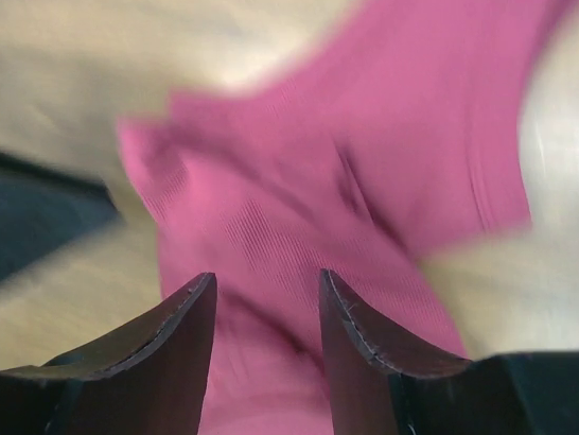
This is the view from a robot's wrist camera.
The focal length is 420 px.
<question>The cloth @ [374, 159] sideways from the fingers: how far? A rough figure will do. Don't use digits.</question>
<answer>right by five centimetres</answer>
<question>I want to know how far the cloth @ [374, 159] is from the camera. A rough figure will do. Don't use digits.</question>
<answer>twenty-one centimetres</answer>
